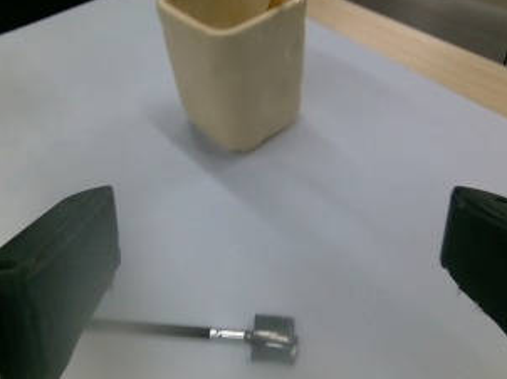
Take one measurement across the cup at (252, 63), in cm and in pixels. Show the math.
Actual span ~ 9.6 cm
Endpoints: (172, 63), (303, 63)
Apparent span = 303 - 172 = 131 px
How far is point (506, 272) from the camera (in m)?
0.073
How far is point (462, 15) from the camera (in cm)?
135.1
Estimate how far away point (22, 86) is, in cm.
38.6
